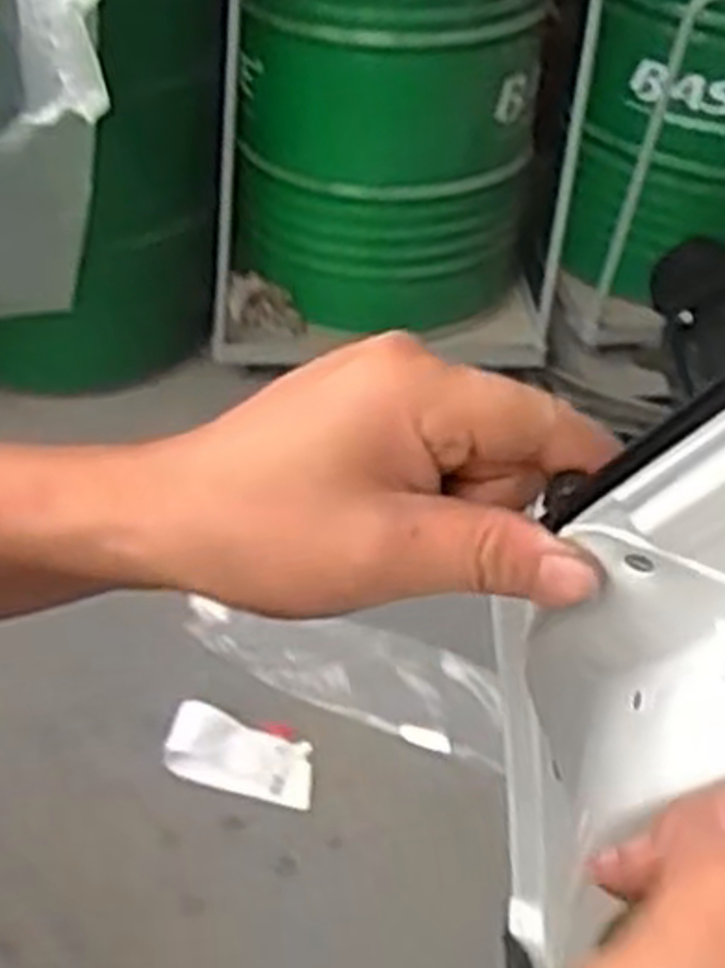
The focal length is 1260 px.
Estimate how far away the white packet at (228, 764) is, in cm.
171.1
